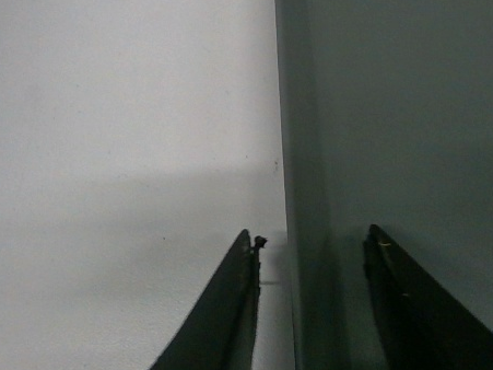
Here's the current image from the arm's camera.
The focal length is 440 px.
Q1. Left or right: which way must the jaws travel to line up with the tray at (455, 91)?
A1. Right, I think.

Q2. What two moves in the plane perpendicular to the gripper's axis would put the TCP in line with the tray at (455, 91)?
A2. Go 1.7 in right and 0.9 in up.

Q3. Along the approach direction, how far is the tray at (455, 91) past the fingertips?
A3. About 1.4 in, forward only.

